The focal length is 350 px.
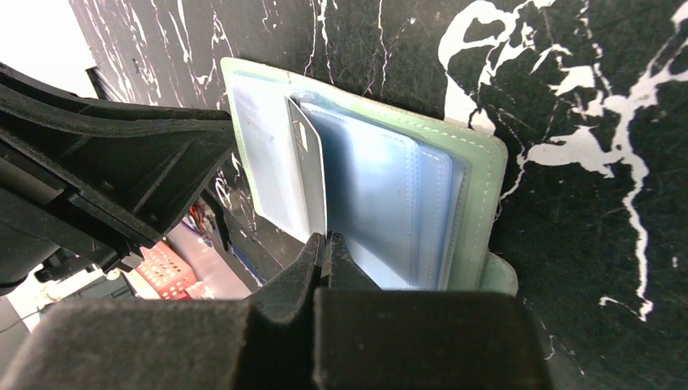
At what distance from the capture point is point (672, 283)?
0.081 meters

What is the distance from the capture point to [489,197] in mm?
103

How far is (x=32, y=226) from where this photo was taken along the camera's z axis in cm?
14.7

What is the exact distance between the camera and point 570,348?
0.109m

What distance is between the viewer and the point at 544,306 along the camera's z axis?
11.0cm

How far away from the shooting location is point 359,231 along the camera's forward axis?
0.506ft

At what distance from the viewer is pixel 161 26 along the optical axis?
0.248 metres

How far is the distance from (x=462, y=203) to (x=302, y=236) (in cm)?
11.0

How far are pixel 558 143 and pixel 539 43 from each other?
0.079 ft

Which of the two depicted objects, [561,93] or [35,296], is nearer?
[561,93]

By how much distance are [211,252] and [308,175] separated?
376mm

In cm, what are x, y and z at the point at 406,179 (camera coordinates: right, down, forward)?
(2.1, -0.6, 12.1)

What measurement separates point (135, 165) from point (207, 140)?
0.040m

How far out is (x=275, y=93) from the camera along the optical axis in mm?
162

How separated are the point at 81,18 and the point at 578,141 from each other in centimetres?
57.8

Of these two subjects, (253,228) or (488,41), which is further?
(253,228)

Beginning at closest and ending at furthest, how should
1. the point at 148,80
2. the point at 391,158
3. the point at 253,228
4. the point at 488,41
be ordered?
the point at 488,41 < the point at 391,158 < the point at 253,228 < the point at 148,80

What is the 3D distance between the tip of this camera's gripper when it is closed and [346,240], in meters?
0.017

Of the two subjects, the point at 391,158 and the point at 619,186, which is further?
the point at 391,158

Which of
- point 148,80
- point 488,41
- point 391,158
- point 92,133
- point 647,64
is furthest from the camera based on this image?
point 148,80

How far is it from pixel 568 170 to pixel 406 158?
4.7cm

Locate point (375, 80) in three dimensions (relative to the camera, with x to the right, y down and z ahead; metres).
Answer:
(0.011, -0.041, 0.121)

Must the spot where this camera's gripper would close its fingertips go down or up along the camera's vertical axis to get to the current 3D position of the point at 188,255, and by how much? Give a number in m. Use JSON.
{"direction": "down", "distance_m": 0.092}

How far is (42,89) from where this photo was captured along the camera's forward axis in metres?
0.162

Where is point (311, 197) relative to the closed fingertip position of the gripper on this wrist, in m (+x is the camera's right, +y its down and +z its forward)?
(-0.008, -0.018, 0.018)

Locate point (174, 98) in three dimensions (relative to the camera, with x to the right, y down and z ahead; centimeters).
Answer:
(-14.6, -8.6, 30.0)

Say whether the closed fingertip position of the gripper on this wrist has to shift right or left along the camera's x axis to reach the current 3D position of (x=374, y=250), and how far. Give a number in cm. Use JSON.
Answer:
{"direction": "right", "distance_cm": 2.1}
